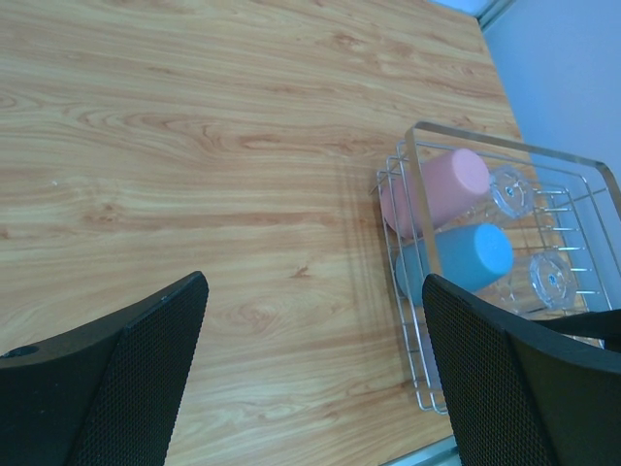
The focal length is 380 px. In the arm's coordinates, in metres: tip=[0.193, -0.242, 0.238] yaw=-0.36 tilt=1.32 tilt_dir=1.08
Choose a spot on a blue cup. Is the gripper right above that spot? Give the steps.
Blue cup: at (475, 252)
Spot straight below the gripper: (201, 353)
Gap right in the image ≈ 0.213 m
Gap up in the image ≈ 0.088 m
Image right, in the arm's axes = (cos(yaw), sin(yaw)) = (cos(-0.36), sin(-0.36)) = (0.936, -0.352)
Image up, in the arm's axes = (-sin(yaw), cos(yaw)) = (0.352, 0.936)
Move = gap right × image right + gap up × image up = 0.213 × (0.936, -0.352) + 0.088 × (0.352, 0.936) = (0.230, 0.007) m
New position = tip + move = (0.193, -0.242) + (0.230, 0.007) = (0.423, -0.235) m
Length of the move = √(0.230² + 0.007²) = 0.230 m
Lined up (within 0.02 m)? 0.230 ≥ 0.02, so no
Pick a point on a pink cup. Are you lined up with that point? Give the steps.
Pink cup: at (456, 177)
Spot straight below the gripper: (201, 353)
Gap right in the image ≈ 0.198 m
Gap up in the image ≈ 0.162 m
Image right, in the arm's axes = (cos(yaw), sin(yaw)) = (cos(-0.36), sin(-0.36)) = (0.936, -0.352)
Image up, in the arm's axes = (-sin(yaw), cos(yaw)) = (0.352, 0.936)
Move = gap right × image right + gap up × image up = 0.198 × (0.936, -0.352) + 0.162 × (0.352, 0.936) = (0.242, 0.082) m
New position = tip + move = (0.193, -0.242) + (0.242, 0.082) = (0.435, -0.160) m
Length of the move = √(0.242² + 0.082²) = 0.256 m
Lined up (within 0.02 m)? 0.256 ≥ 0.02, so no
